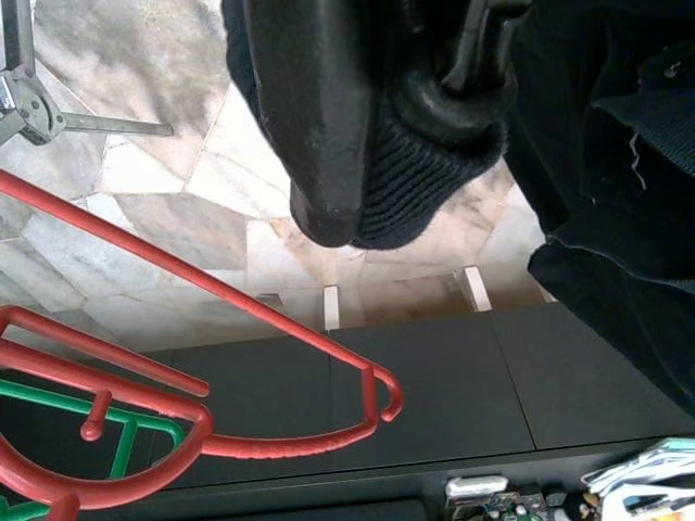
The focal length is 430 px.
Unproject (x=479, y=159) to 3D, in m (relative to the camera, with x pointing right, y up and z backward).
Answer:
(0.023, 0.019, -0.076)

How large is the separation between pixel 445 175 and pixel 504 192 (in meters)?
1.029

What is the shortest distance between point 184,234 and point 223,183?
189 mm

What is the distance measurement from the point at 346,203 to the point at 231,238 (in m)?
1.041

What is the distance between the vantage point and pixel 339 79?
70mm

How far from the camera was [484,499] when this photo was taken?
34.45 inches

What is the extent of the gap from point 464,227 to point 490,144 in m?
1.069

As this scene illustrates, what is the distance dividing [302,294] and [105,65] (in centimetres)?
71.8

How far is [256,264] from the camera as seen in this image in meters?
1.153

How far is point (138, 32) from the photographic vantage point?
2.416 feet

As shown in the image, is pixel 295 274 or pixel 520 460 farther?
pixel 295 274

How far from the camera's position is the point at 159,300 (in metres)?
1.232

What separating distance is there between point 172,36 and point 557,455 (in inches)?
39.14

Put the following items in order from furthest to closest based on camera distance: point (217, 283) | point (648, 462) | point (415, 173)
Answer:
point (648, 462), point (217, 283), point (415, 173)

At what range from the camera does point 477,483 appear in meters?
0.811

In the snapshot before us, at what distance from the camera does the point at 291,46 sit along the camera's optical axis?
70mm

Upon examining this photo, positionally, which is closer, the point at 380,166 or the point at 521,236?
the point at 380,166

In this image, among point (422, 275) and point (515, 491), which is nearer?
point (515, 491)

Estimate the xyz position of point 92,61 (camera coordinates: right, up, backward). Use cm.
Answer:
(-44.5, 36.4, -76.6)

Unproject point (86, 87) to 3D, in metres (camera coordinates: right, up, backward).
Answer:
(-0.476, 0.331, -0.798)

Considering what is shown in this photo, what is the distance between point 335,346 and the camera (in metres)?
0.263

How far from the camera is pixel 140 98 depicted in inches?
32.20

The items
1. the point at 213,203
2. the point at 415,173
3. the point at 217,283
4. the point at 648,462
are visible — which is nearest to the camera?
the point at 415,173
